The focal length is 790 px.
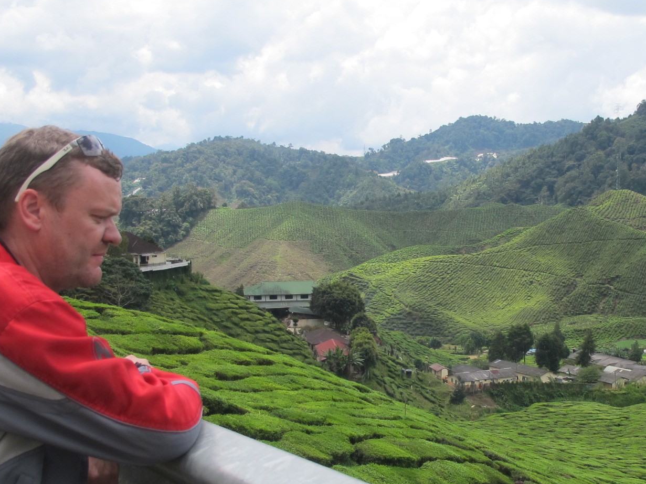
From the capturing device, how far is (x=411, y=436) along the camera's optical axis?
8059 millimetres

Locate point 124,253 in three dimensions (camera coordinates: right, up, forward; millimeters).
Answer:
(-7397, -509, 30959)

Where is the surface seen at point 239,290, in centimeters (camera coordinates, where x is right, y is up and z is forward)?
(-503, -304, 4929)

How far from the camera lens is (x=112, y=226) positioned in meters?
2.10

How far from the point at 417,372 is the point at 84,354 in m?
43.2

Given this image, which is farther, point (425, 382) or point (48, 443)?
point (425, 382)

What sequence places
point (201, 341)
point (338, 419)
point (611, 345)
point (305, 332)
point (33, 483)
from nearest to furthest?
point (33, 483) < point (338, 419) < point (201, 341) < point (305, 332) < point (611, 345)

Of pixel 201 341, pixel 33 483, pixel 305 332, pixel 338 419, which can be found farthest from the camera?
pixel 305 332

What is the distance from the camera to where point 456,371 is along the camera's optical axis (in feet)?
157

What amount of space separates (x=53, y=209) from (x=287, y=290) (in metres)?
53.5

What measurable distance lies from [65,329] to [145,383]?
0.21 meters

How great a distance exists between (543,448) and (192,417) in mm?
21087

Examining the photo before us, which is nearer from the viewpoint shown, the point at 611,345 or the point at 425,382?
the point at 425,382

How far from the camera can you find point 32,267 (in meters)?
2.01

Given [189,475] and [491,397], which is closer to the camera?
[189,475]

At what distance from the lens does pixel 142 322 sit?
9.27m

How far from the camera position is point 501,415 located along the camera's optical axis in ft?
124

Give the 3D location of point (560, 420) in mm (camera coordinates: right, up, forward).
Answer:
(10922, -8230, 34969)

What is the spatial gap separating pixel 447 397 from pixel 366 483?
39562mm

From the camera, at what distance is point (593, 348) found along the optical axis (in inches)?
2245

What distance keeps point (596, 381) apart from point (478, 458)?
42.0 m

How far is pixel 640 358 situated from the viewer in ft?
186

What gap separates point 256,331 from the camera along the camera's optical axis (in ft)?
87.6
